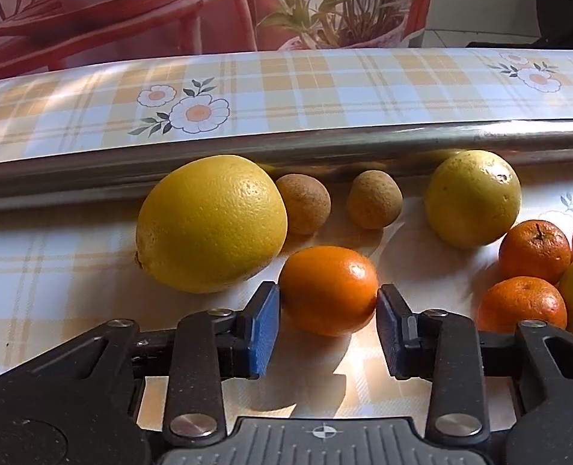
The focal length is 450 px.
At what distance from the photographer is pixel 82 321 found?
0.19 m

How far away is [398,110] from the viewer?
0.912 feet

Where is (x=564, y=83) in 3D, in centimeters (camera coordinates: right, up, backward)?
(23.2, 12.1, -30.9)

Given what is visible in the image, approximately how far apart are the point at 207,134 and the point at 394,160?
11.1 cm

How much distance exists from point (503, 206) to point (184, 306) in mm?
150

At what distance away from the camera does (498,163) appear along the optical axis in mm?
191

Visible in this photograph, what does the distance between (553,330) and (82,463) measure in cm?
9.4

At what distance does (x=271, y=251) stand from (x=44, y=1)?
41.5 cm

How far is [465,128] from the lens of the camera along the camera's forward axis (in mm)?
220

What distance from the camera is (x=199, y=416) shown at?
0.07 m

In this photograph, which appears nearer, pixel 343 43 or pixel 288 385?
pixel 288 385

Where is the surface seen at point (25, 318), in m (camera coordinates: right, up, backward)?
(-0.123, -0.043, -0.184)

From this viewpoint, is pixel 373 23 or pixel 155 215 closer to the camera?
pixel 155 215

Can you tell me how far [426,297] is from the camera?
0.638 ft

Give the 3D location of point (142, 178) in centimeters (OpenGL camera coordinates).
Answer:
(-7.1, 2.5, -21.2)

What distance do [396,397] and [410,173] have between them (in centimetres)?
11.7

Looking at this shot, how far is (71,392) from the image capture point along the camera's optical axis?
6.9 centimetres

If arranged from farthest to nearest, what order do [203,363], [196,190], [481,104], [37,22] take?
[37,22] → [481,104] → [196,190] → [203,363]

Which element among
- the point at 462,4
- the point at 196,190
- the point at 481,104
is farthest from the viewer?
the point at 462,4

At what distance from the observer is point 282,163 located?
0.696ft

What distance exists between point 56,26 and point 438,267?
0.46m

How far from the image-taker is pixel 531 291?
0.16m

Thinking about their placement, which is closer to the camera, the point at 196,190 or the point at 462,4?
the point at 196,190
